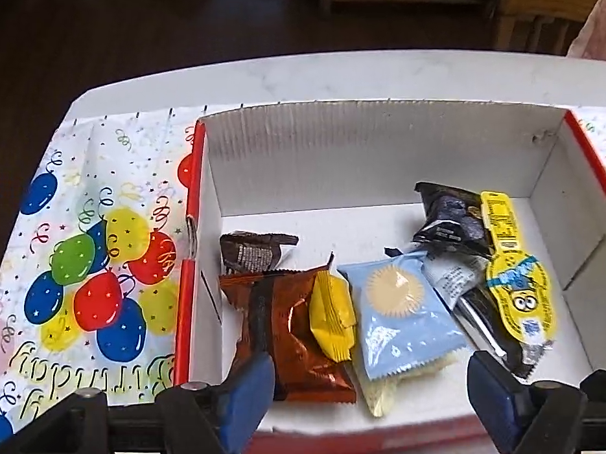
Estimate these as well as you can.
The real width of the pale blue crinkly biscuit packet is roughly 5.5 cm.
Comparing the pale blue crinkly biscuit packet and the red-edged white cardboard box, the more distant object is the red-edged white cardboard box.
